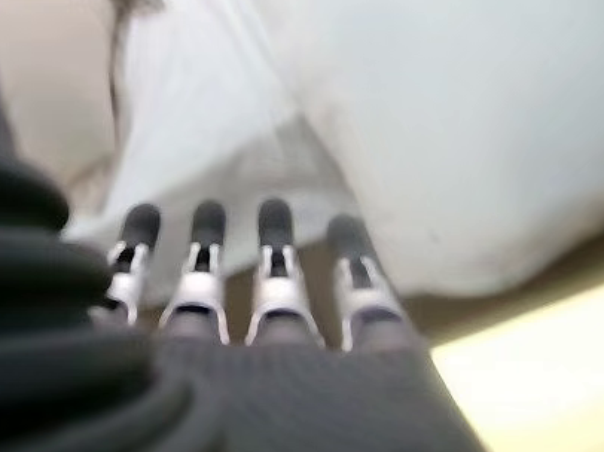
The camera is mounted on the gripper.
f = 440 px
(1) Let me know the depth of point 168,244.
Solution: That's 0.588 m.
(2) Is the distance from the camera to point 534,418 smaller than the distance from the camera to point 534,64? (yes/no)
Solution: No
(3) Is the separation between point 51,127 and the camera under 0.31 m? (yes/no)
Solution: No
